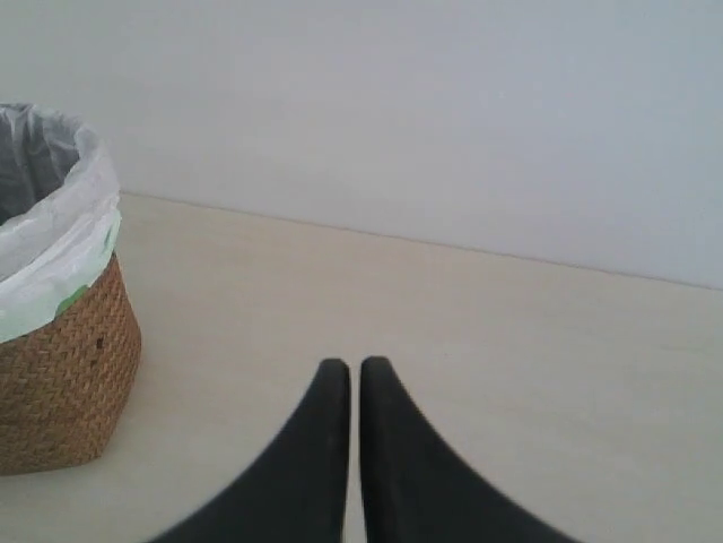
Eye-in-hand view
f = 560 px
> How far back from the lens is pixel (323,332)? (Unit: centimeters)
61.3 centimeters
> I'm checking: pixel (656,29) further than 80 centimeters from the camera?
no
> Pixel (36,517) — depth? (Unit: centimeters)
44.5 centimeters
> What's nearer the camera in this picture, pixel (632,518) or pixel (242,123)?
pixel (632,518)
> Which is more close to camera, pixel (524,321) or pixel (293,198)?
pixel (524,321)
